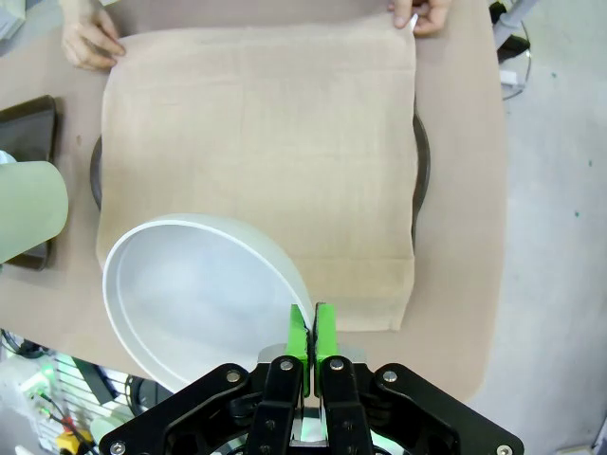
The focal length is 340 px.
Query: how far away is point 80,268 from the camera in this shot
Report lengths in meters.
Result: about 0.447m
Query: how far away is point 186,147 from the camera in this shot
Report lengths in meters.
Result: about 0.398m
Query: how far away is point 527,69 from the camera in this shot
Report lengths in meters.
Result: about 1.154m
